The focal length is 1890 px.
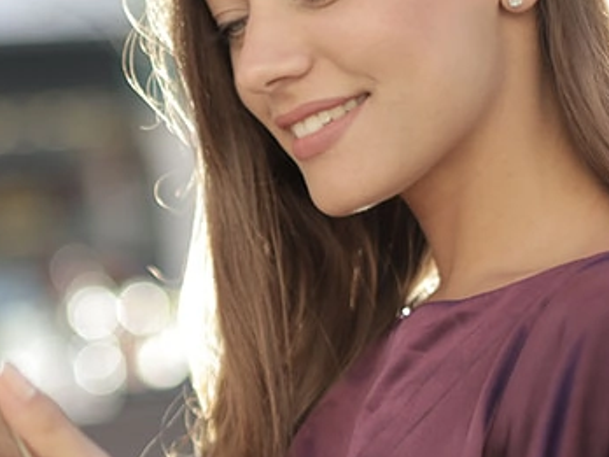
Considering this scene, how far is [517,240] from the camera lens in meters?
1.31

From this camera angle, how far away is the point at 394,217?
5.26 feet

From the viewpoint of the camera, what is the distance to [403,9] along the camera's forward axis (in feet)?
4.12

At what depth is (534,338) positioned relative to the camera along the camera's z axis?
1.18 metres

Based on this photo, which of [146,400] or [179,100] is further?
[146,400]

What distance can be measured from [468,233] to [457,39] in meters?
0.16

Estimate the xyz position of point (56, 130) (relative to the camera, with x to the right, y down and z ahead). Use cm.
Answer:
(-192, -76, 1461)

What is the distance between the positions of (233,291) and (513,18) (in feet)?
1.22

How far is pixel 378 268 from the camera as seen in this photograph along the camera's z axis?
1589 mm

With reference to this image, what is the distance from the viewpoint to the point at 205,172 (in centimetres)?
156

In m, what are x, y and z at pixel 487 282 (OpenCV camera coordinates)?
(0.13, 0.04, 1.31)

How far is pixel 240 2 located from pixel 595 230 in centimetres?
30

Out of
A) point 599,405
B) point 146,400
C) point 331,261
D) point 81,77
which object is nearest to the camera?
point 599,405

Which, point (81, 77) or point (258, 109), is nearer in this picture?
point (258, 109)

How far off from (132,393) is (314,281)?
15.4 feet

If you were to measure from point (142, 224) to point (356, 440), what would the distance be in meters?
13.6

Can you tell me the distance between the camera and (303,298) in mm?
1561

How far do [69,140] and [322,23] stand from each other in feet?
44.4

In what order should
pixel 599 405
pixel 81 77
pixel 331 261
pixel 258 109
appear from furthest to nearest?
pixel 81 77 → pixel 331 261 → pixel 258 109 → pixel 599 405

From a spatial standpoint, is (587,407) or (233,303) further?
(233,303)

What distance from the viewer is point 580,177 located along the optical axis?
131cm

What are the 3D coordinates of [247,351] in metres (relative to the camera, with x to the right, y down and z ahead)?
(-0.05, 0.10, 1.53)

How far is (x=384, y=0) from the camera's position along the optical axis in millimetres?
1256
